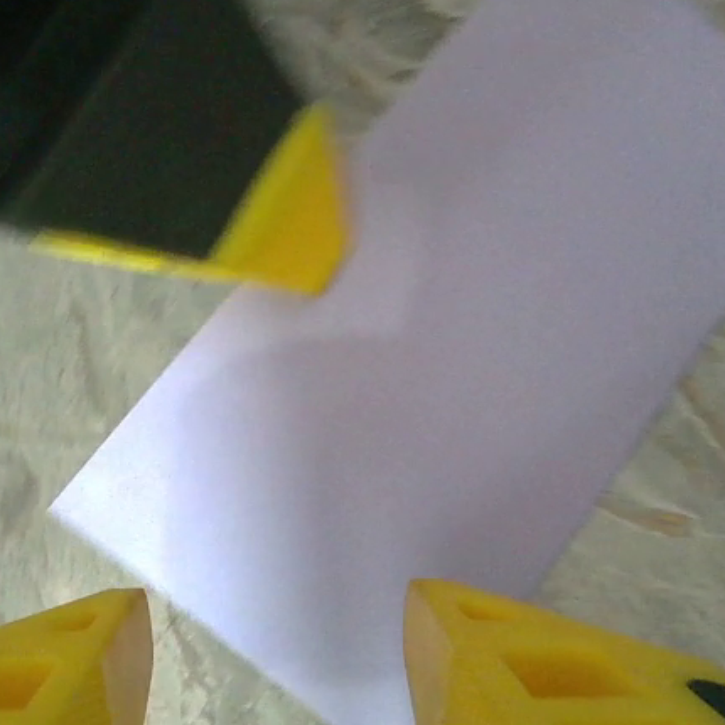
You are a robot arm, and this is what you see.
Estimate the left/right move needed to align the gripper with the paper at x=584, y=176. I need it in metres.
Answer:
right by 0.078
By how much should the gripper move forward to bring its tips level with the paper (metres)? Leave out the unit.
Answer:
0.099
